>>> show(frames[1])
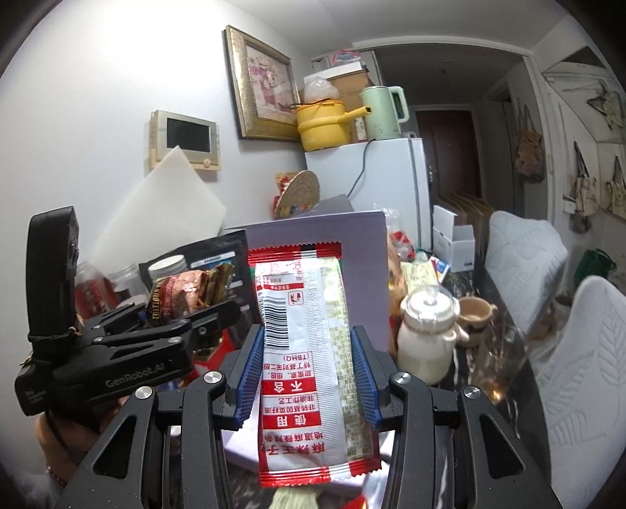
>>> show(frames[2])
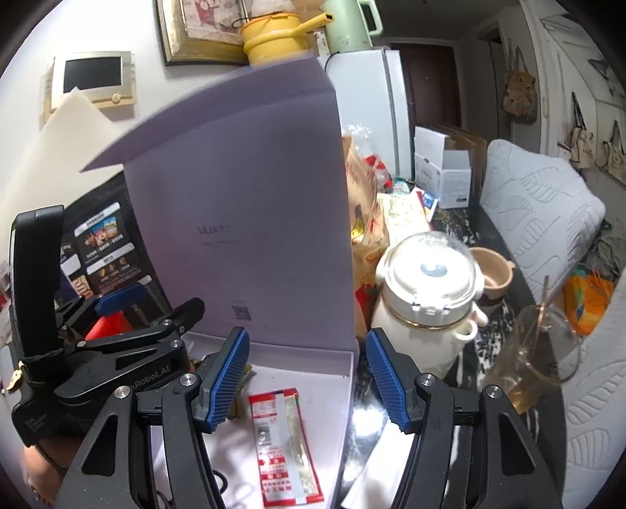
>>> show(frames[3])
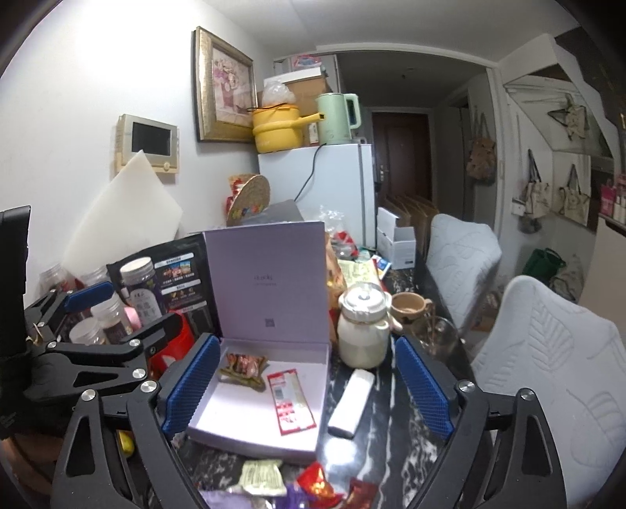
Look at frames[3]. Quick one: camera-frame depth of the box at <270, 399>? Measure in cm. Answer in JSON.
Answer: {"answer_cm": 38.2}
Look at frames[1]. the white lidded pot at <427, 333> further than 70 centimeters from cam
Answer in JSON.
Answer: {"answer": false}
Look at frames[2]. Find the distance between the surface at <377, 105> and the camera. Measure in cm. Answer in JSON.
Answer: {"answer_cm": 62.3}
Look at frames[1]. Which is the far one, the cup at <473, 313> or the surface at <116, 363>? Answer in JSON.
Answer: {"answer": "cup at <473, 313>"}
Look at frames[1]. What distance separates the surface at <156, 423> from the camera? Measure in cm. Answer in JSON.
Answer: {"answer_cm": 5.5}
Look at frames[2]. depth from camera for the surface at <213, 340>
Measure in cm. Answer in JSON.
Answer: {"answer_cm": 27.1}
